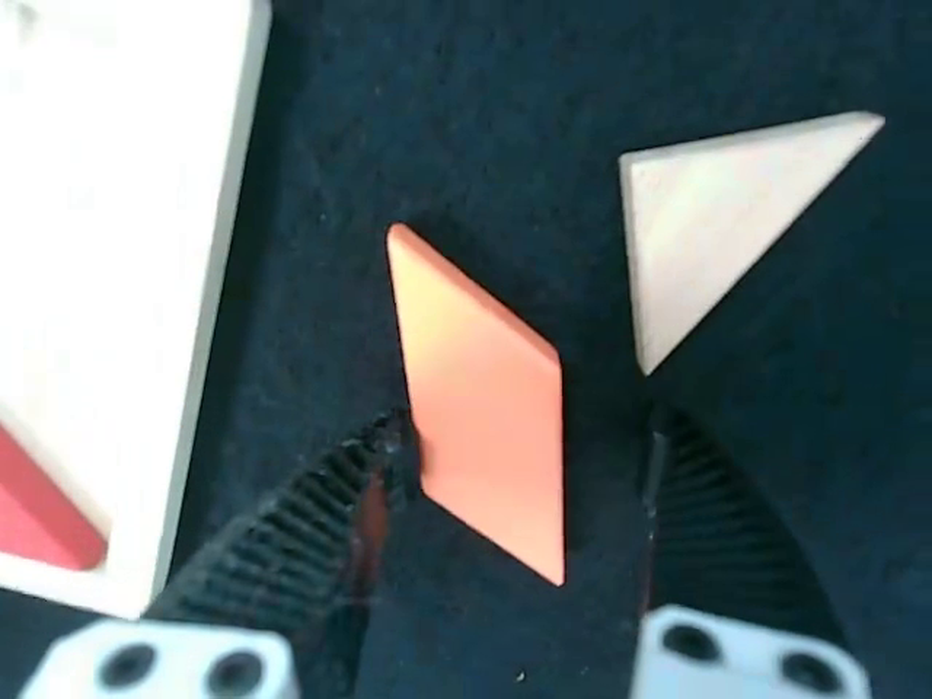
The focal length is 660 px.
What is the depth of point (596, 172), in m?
0.102
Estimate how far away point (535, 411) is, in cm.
11.0
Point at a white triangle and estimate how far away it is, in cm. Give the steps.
Position in the image: (709, 203)
Endpoints: (661, 148), (767, 248)
Size in pixels = √((767 - 661)² + (248 - 148)²) = 146 px
Actual size ≈ 2.2 cm
Depth = focal length × actual size / size in pixels = 660 × 2.2 / 146 = 9.9 cm
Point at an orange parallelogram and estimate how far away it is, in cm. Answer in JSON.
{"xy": [484, 374], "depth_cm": 10.9}
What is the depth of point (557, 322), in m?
0.112
